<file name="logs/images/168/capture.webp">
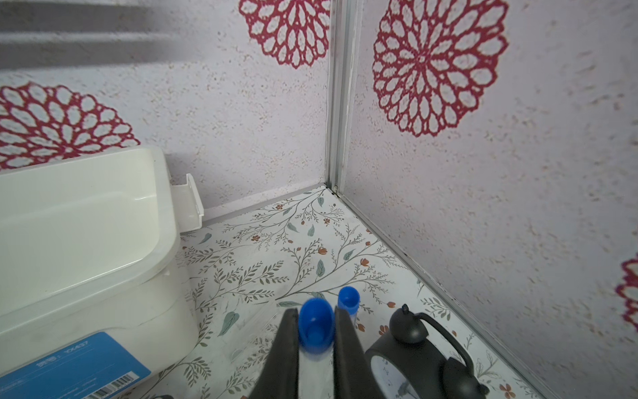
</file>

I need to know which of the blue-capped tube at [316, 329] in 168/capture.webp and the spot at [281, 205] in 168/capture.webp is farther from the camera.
spot at [281, 205] in 168/capture.webp
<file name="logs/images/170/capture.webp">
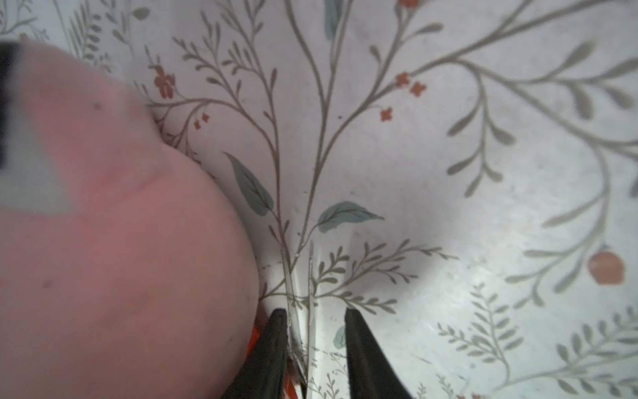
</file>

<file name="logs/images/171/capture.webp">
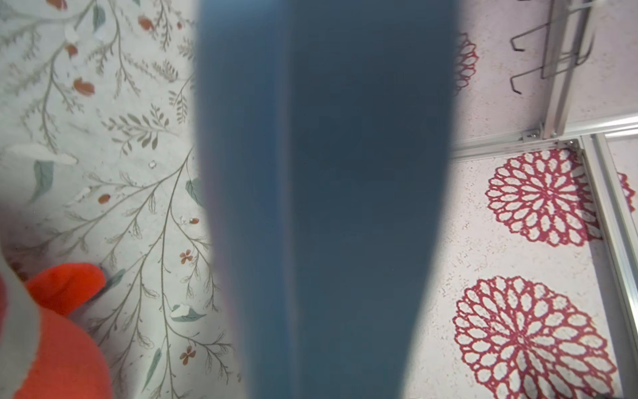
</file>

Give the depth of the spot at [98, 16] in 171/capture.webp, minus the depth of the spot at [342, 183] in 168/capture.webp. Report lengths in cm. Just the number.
-42.1
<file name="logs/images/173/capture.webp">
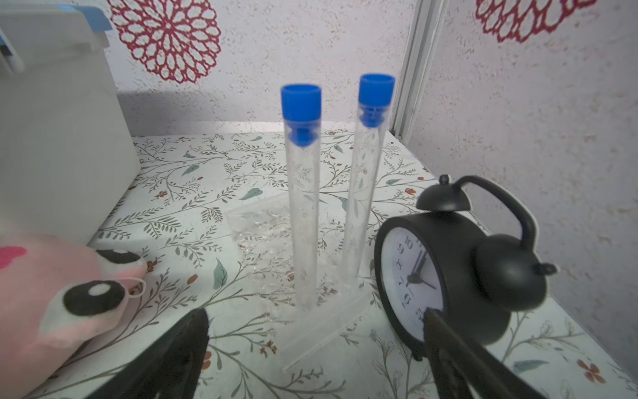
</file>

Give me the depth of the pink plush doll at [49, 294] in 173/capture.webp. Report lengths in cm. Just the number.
12.8
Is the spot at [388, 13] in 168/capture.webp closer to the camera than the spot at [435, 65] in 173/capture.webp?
yes
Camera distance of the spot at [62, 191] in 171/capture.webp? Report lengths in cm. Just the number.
15.7
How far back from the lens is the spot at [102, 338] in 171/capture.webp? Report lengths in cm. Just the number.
17.1
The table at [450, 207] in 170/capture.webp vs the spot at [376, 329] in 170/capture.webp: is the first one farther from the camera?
no
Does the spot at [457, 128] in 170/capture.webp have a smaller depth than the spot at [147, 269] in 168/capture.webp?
yes
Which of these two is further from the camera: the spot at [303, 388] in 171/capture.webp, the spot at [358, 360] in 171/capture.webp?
spot at [358, 360] in 171/capture.webp
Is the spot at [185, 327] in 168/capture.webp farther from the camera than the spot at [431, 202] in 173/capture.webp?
yes
